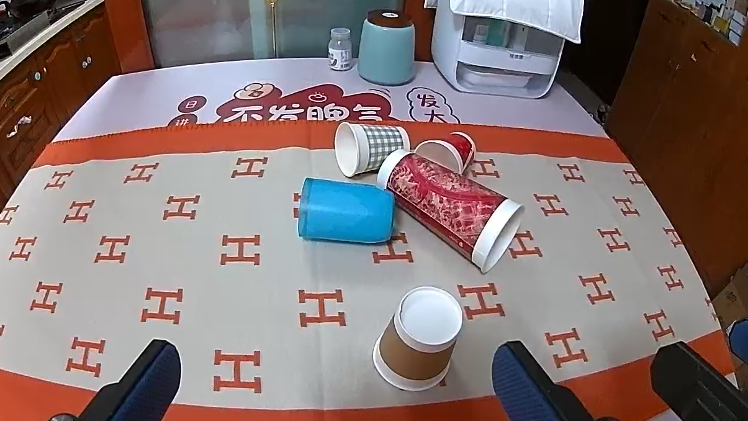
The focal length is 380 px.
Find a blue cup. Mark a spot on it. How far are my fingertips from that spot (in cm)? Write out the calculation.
Where the fingertips would meet: pixel (330, 337), depth ≈ 13.1 cm
Blue cup: pixel (335, 210), depth ≈ 43.3 cm
Ahead = object depth - fingertip depth = 43.3 - 13.1 = 30.2 cm
Right of the fingertips ≈ 0.5 cm
Down from the fingertips ≈ -6.6 cm
Total distance = √(ahead² + right² + down²) = √(30.2² + 0.5² + (-6.6)²) = 30.9 cm
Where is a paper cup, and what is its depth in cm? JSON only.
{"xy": [411, 356], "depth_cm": 31.2}
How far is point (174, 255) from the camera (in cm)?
45.6
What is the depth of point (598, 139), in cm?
67.2
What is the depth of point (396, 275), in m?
0.443
